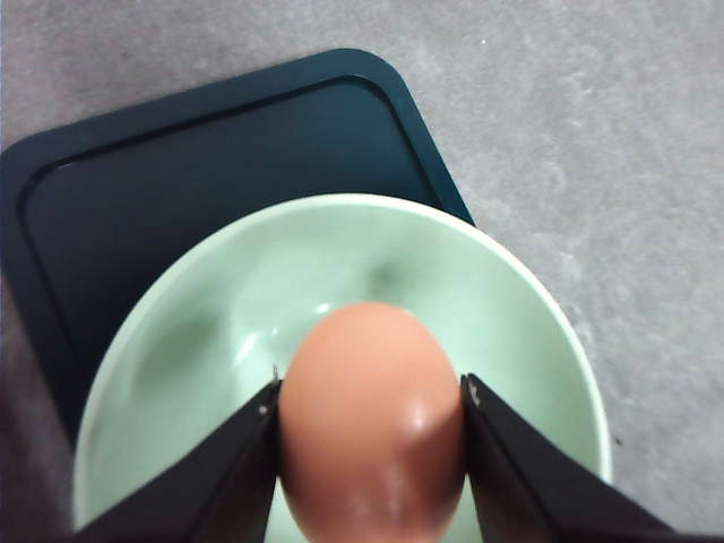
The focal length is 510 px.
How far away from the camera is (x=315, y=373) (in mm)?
103

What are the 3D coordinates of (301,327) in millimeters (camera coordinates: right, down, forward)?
(-27, 20, 182)

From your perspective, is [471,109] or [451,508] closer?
[451,508]

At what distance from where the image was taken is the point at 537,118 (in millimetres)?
242

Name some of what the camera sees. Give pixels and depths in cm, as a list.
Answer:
- egg (373, 420): 9.4 cm

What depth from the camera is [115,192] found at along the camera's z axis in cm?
18.7

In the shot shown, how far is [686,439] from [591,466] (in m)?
0.109

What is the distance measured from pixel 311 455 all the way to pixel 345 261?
80 mm

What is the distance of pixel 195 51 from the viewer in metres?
0.211

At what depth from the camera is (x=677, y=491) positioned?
214 mm

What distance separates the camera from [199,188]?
0.638ft

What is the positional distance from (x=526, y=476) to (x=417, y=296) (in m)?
0.097

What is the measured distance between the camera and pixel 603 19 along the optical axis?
266mm

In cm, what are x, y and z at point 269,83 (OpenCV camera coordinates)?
(-4.3, -7.5, 20.6)

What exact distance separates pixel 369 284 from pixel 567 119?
5.50 inches

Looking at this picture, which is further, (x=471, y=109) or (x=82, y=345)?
(x=471, y=109)

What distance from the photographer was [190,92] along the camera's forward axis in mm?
198

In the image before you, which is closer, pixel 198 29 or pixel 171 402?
pixel 171 402
